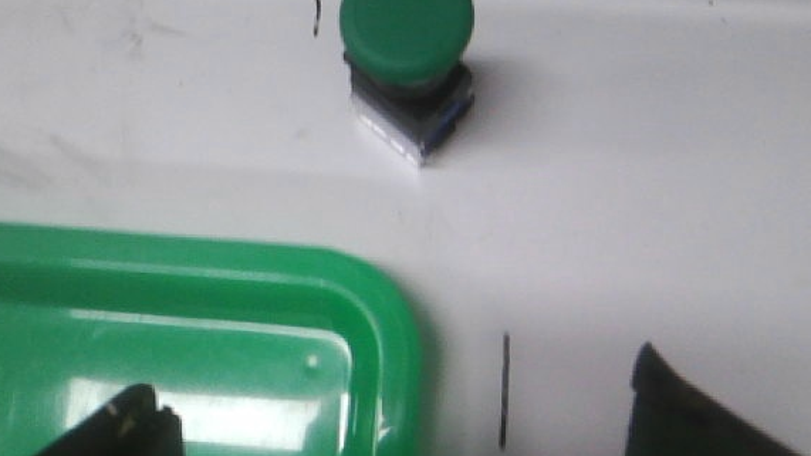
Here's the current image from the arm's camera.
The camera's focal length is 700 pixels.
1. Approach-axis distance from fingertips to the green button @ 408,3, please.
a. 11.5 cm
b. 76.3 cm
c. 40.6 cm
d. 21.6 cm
a
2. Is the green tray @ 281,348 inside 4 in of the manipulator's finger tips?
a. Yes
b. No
b
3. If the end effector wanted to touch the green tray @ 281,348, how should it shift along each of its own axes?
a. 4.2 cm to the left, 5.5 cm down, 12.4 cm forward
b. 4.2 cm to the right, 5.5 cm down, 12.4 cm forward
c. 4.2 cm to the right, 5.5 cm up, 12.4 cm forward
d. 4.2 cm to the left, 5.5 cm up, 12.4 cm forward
a
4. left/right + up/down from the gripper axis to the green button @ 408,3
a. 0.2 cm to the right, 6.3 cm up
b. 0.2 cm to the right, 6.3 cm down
a
